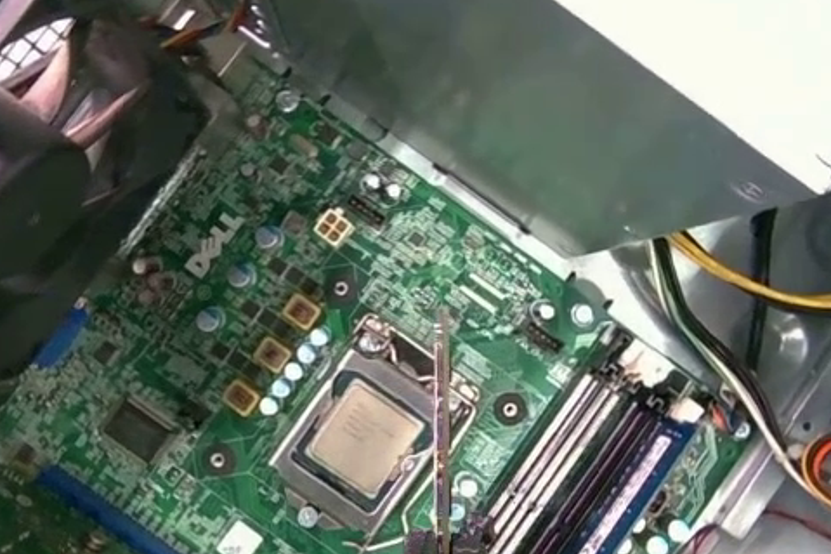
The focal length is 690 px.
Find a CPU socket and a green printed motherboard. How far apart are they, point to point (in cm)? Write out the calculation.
CPU socket: at (353, 455), depth ≈ 24.0 cm
Green printed motherboard: at (224, 419), depth ≈ 24.5 cm
Offset across the image ≈ 4.8 cm
Depth offset = 24.5 - 24.0 = 0.5 cm
Straight-line distance = √(offset across the image² + depth offset²) = √(4.8² + 0.5²) = 4.8 cm
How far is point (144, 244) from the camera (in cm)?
24.6
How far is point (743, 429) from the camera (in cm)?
25.1
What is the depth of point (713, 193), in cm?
13.5
